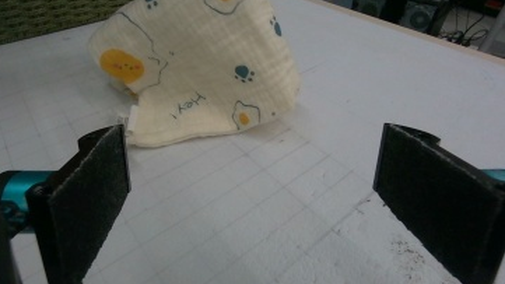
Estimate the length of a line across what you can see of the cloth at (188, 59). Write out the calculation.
Real span ≈ 13.5 cm
Opposite edges: (125, 86), (277, 22)
Apparent span = √((277 - 125)² + (86 - 22)²) = 165 px
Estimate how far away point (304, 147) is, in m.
0.23
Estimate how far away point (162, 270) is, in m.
0.16
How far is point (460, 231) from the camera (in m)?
0.07
